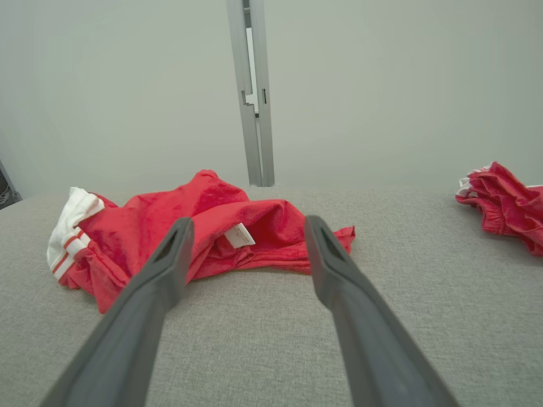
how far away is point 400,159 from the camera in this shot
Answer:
0.739 m
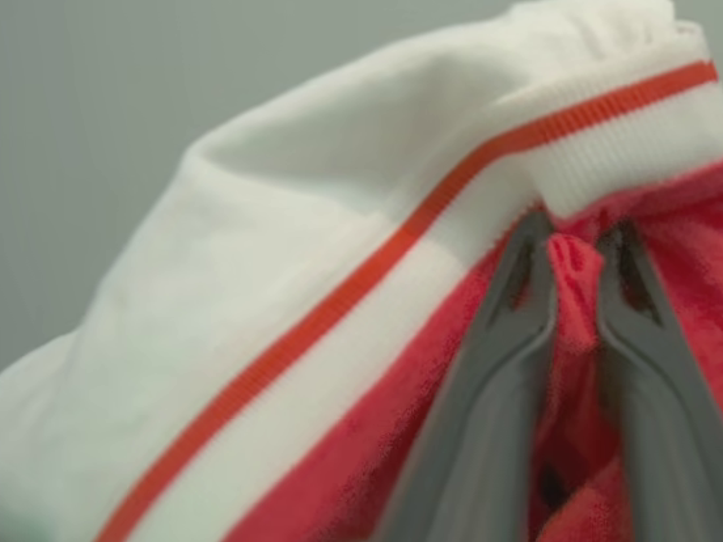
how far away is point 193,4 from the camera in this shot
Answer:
0.557 m
